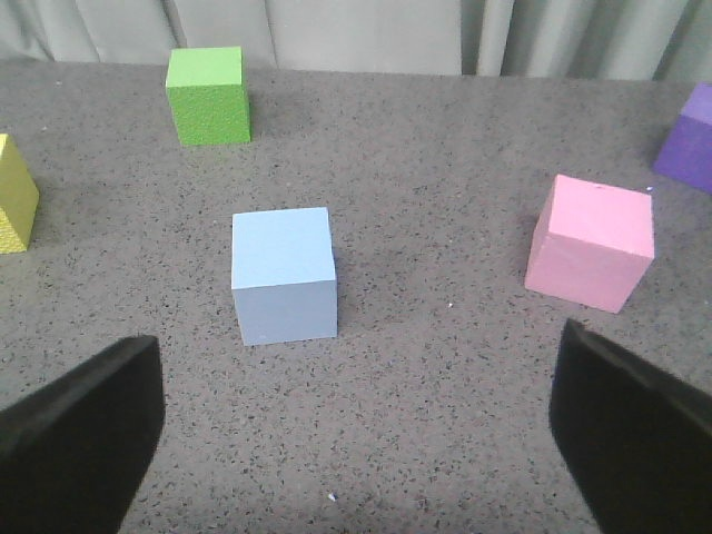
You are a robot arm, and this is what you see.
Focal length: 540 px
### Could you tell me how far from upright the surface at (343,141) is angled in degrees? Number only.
90

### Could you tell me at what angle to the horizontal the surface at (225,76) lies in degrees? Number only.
2

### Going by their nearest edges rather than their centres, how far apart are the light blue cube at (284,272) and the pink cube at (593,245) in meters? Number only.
0.134

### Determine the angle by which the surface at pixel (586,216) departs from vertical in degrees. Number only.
90

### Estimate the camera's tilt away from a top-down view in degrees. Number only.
40

